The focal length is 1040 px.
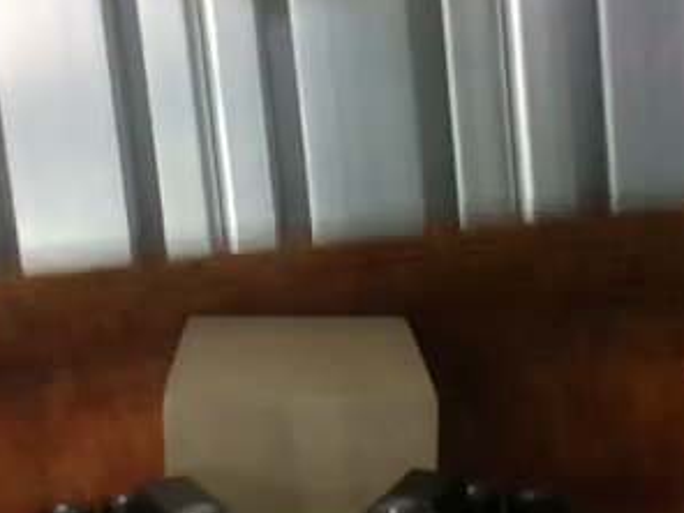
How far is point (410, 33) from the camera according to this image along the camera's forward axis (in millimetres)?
272

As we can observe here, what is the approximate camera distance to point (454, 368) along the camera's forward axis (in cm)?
28.5

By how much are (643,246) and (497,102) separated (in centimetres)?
5.4

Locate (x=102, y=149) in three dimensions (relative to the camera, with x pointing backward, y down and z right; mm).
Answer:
(-279, -29, -64)

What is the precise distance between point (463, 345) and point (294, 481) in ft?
0.34

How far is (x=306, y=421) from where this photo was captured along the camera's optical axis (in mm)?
188

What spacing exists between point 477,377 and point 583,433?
33mm

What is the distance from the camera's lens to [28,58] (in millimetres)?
275

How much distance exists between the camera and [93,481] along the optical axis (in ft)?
0.96

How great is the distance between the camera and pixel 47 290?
0.28 meters

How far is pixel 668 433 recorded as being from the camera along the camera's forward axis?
0.943ft

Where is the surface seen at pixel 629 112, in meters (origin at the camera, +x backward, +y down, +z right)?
(-0.274, -0.038, 0.075)

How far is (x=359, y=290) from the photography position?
0.28m

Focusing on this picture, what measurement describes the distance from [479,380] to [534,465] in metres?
0.03

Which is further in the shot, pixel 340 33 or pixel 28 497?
pixel 28 497

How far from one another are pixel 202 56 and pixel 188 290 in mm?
63

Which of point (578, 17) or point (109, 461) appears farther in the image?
point (109, 461)

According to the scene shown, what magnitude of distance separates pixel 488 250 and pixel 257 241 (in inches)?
2.44

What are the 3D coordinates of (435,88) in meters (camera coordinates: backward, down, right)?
(-0.274, -0.044, 0.025)

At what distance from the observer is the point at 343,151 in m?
0.28
